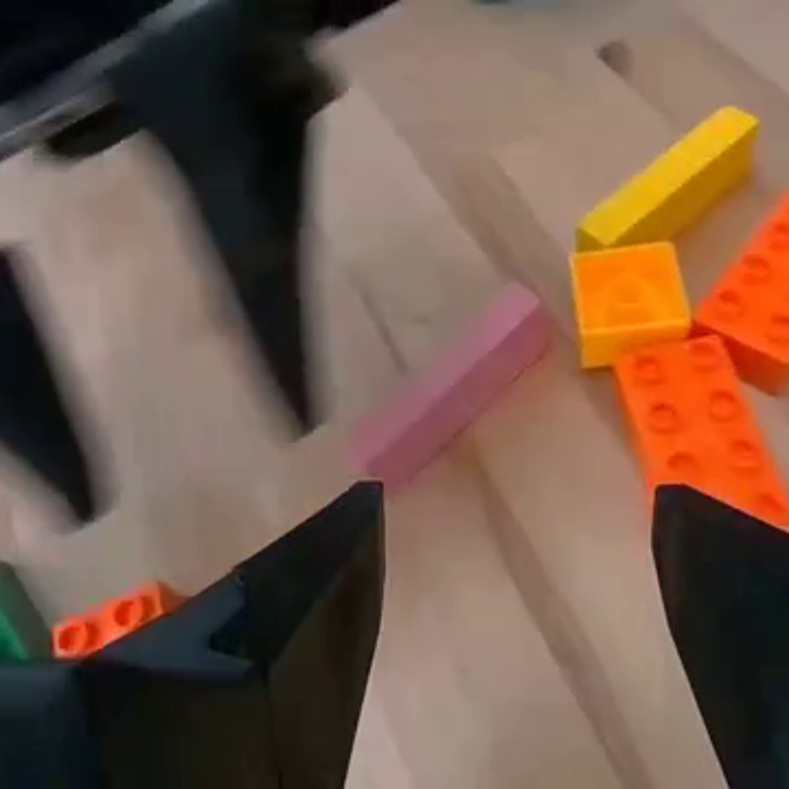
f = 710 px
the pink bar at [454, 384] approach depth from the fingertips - 10.1cm
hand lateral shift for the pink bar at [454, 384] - left: 1.2cm
